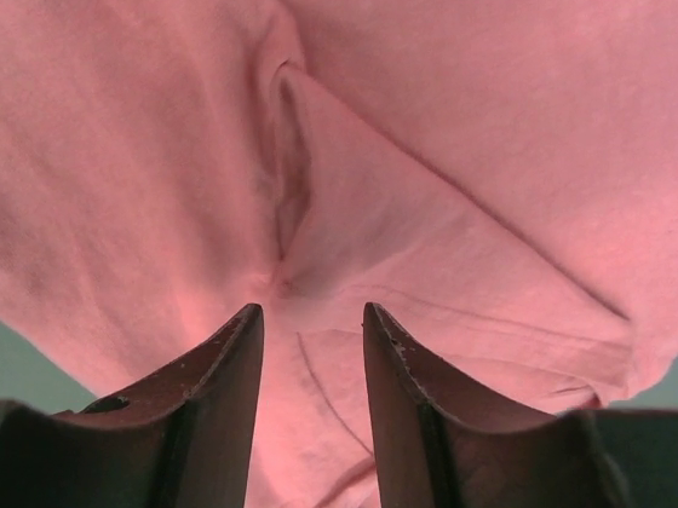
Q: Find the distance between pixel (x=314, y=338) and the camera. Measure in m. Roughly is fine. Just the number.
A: 0.19
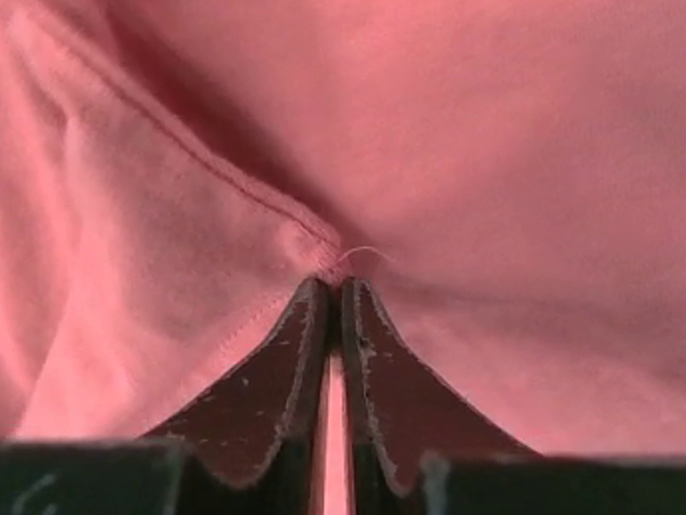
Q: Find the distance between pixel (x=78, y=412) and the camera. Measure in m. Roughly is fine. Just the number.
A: 0.19
